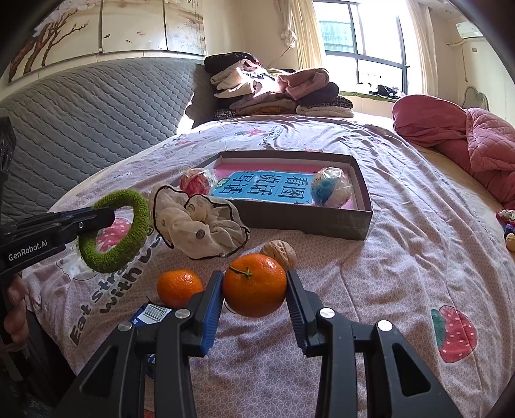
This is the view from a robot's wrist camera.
Prompt: Give me the width of the tangerine at (254, 280), please. Tell me briefly.
Response: Measured across, the tangerine at (254, 280) comes to 3.6 centimetres.

Prompt: Guess how far the grey padded headboard at (133, 112) is from the lens. Answer in a sentence.
Response: The range from the camera to the grey padded headboard at (133, 112) is 70.8 centimetres.

Prompt: For this image, determine the depth of the box at (349, 224). Answer in a sentence.
Response: From the viewpoint of this photo, the box at (349, 224) is 19.7 centimetres away.

Prompt: Checking: how far is the walnut at (279, 250) from my camera right now? Answer in a sentence.
Response: By my estimate, the walnut at (279, 250) is 16.7 centimetres from the camera.

